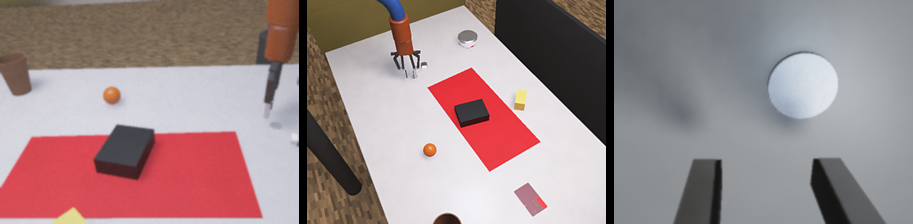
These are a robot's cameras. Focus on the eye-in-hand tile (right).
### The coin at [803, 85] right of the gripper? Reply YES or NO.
YES.

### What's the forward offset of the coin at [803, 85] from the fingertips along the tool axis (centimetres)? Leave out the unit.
1.6

